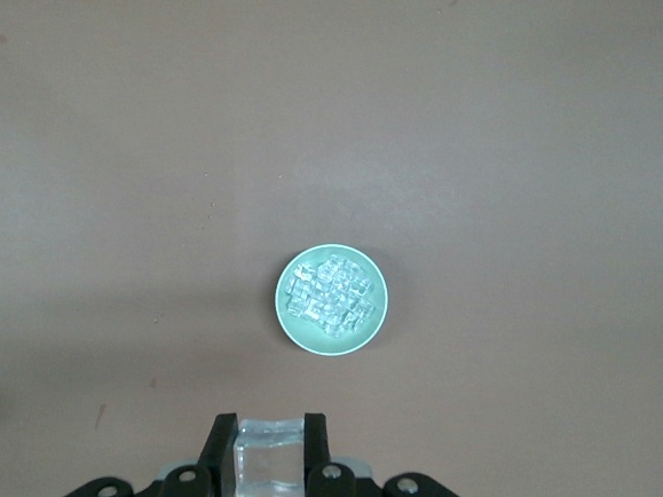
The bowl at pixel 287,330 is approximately 136 millimeters in width.
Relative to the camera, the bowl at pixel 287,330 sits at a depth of 537 millimeters.
